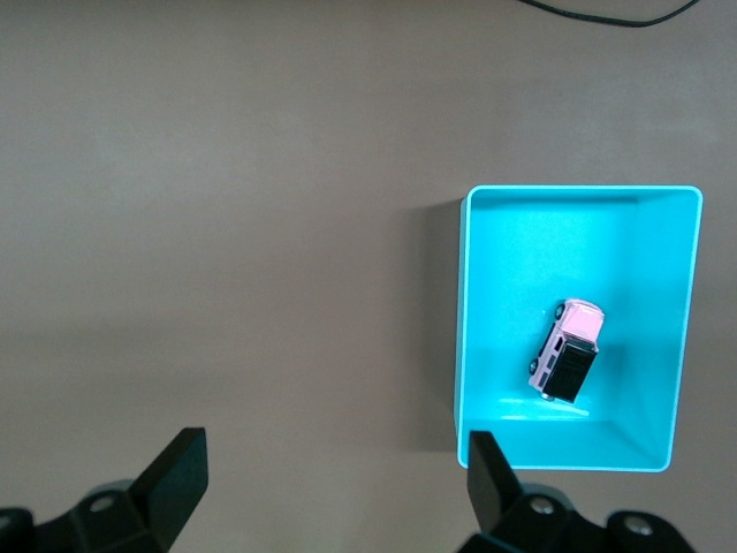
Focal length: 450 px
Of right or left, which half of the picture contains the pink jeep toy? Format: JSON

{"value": "right"}

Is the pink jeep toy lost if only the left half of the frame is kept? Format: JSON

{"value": "yes"}

